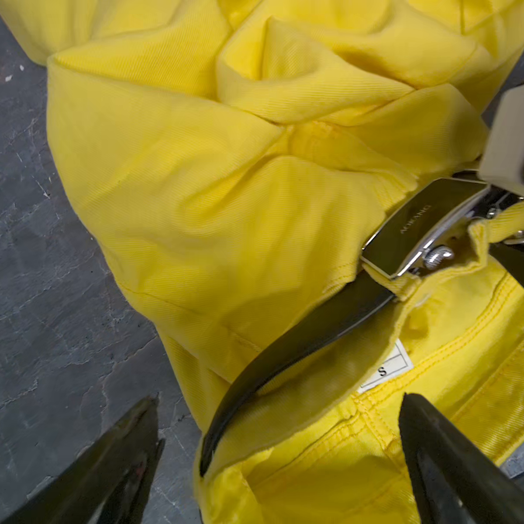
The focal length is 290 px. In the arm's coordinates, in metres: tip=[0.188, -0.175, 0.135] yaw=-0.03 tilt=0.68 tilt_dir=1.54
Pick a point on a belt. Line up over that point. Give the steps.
Belt: at (412, 244)
Where the gripper would land: (282, 360)
Error right in the image ≈ 0.060 m
Error up in the image ≈ 0.061 m
Image right, in the arm's axes = (cos(yaw), sin(yaw)) = (cos(-0.03), sin(-0.03)) = (1.000, -0.030)
Image up, in the arm's axes = (-sin(yaw), cos(yaw)) = (0.030, 1.000)
Move = error right * image right + error up * image up = 0.060 * (1.000, -0.030) + 0.061 * (0.030, 1.000) = (0.062, 0.059) m
Target = tip + move = (0.188, -0.175) + (0.062, 0.059) = (0.250, -0.116) m
Distance to move = sqrt(0.062^2 + 0.059^2) = 0.086 m
Lined up to begin with (within 0.02 m)? 0.086 >= 0.02, so no
